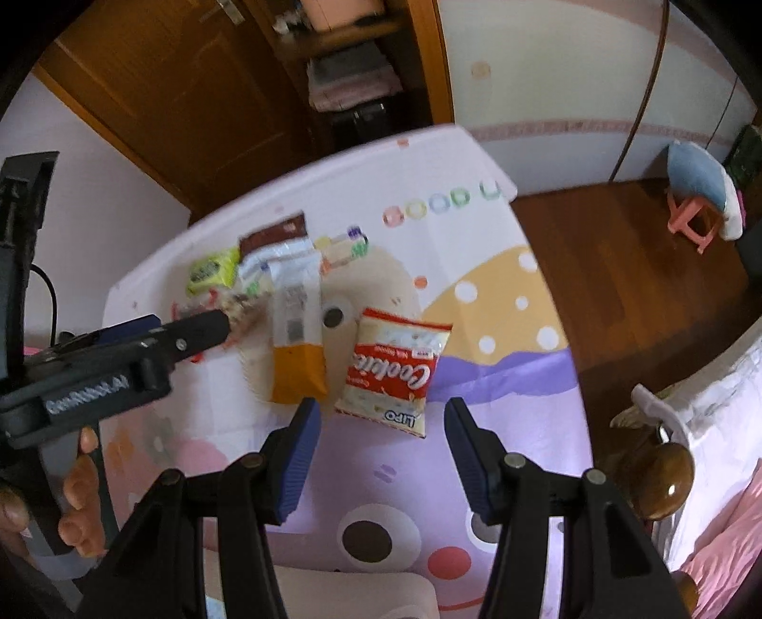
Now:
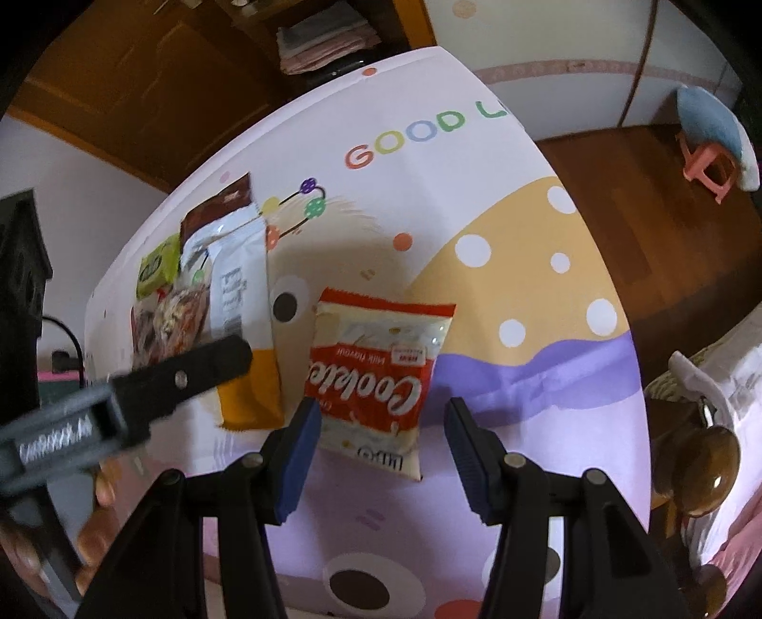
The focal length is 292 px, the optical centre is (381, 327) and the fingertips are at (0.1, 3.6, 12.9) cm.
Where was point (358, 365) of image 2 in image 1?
[389, 357]
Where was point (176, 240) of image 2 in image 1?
[234, 253]
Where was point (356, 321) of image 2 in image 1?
[388, 330]
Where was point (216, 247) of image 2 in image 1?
[277, 266]
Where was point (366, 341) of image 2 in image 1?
[395, 342]
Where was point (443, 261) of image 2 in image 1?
[446, 297]
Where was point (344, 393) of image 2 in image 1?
[378, 375]
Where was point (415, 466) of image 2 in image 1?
[422, 426]
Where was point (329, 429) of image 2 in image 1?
[365, 399]
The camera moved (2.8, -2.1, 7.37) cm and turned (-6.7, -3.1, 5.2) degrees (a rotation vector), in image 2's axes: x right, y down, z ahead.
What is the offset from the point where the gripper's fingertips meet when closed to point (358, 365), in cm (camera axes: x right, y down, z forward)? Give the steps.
Same point in image 1: (389, 357)
Lens distortion: small
With the camera's turn undone = (389, 357) rotated by (6.7, 3.1, -5.2) degrees = (406, 321)
Shift in x = 406 - 358 = 48 px
Pixels from centre = 406 - 381 = 25 px
Depth = (focal length · move right - pixels from centre · move ahead) / shift = (292 · 2.8 - 25 · 7.37) / 48 = (817.6 - 184.25) / 48 = 633.35 / 48 = 13.2 cm
Right of the camera = (x - centre x) · depth / focal length = (358 - 381) · 13.2 / 292 = -1.0 cm
Down from the camera = (y - centre y) · depth / focal length = (365 - 327) · 13.2 / 292 = 1.7 cm
Offset = (right, down, depth) - fingertips = (-1.0, 1.7, 13.2) - (0.1, 3.6, 12.9) = (-1.1, -1.9, 0.3) cm
Would closing now pinch that exact spot? maybe
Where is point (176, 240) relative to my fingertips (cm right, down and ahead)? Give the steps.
Same point in image 1: (234, 253)
Lens distortion: too large to triangulate
Estimated depth ≈ 20.4 cm
Right of the camera ≈ -18.2 cm
Down from the camera ≈ -7.8 cm
Offset = (right, down, depth) - fingertips = (-18.2, -7.8, 20.4) - (0.1, 3.6, 12.9) = (-18.3, -11.4, 7.5) cm
Would closing now pinch that exact spot? no
